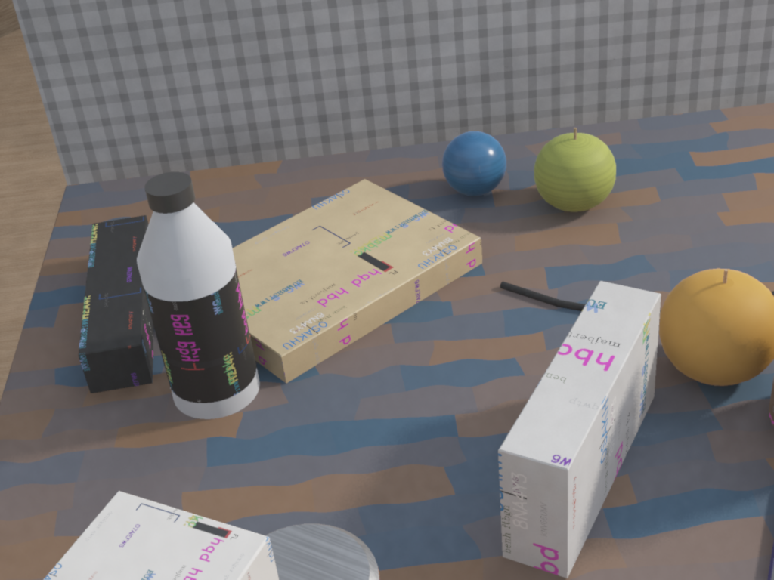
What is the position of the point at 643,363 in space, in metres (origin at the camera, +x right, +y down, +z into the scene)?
(0.163, 0.047, 0.714)

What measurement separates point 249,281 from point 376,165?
0.23 meters

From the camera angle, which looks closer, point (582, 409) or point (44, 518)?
point (582, 409)

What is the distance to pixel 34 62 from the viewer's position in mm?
1053

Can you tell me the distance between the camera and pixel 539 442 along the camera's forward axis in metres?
0.62

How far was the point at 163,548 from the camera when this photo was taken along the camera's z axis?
1.405 feet

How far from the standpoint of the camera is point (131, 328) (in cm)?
82.3

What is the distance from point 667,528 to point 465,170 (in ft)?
1.29

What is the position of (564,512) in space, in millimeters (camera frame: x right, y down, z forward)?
(98, 123, 619)

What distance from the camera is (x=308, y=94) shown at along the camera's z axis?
3.586 ft

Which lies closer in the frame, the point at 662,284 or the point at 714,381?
the point at 714,381

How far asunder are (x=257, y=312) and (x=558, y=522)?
1.028 feet

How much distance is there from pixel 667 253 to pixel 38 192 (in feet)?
7.01

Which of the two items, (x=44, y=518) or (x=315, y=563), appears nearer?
(x=315, y=563)

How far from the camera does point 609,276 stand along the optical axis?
88.6cm

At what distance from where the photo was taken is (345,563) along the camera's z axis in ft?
1.75

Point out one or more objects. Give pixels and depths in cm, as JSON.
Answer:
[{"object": "box", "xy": [578, 428], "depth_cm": 62.3}]

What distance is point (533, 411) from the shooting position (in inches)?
25.10
